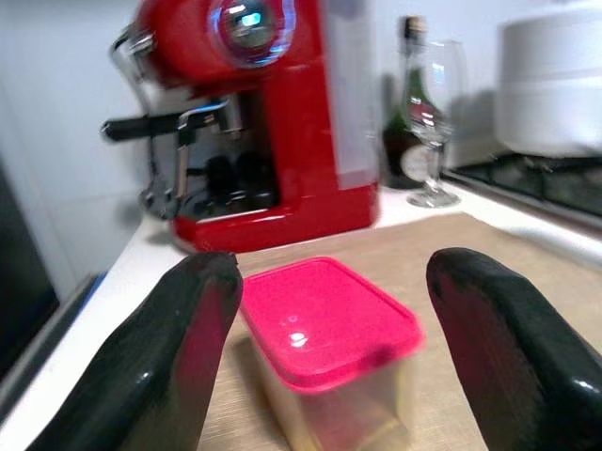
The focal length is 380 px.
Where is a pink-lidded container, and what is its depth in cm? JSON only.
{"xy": [335, 340], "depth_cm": 15.2}
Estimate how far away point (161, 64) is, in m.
0.364
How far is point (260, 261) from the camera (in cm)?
38.5
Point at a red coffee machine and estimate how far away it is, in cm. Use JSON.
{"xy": [275, 69], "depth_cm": 37.1}
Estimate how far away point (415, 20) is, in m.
0.504
